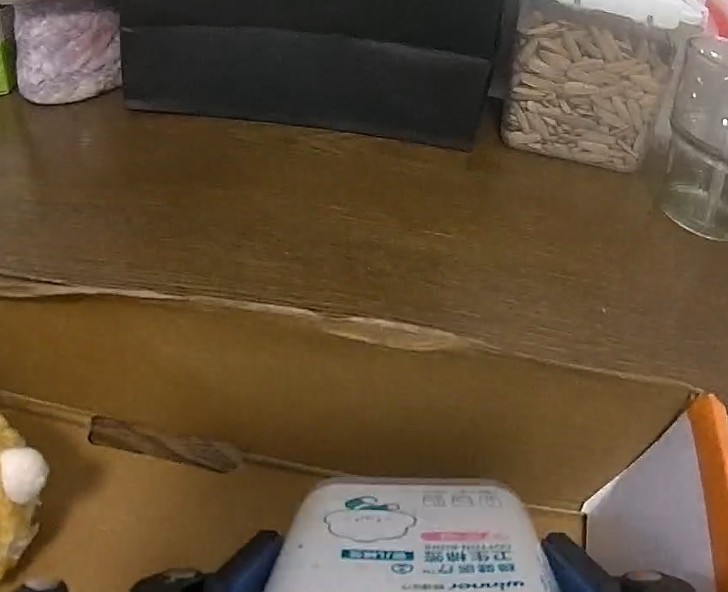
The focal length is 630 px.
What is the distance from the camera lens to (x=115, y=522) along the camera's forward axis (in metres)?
0.188

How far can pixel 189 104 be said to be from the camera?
42.1cm

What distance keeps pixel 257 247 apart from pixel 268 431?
13.5 cm

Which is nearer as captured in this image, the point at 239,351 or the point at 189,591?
the point at 189,591

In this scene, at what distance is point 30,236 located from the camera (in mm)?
318

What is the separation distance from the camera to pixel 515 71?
0.369 m

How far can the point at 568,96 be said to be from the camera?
14.39 inches

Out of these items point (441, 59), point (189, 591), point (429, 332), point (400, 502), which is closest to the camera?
point (189, 591)

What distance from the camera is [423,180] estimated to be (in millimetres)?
365

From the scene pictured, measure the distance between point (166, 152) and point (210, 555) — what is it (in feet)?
0.909

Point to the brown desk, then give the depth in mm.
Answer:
(326, 224), 328 mm

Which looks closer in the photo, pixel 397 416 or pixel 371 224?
pixel 397 416

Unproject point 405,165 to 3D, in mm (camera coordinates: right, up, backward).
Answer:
(24, 80, -378)

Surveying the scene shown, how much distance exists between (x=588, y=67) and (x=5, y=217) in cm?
35.6

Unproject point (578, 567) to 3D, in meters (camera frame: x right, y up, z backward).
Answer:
(0.038, -0.048, -0.101)

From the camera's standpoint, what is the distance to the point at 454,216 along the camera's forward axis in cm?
33.9

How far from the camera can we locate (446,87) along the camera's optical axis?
0.372m

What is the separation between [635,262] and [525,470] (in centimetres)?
18.1
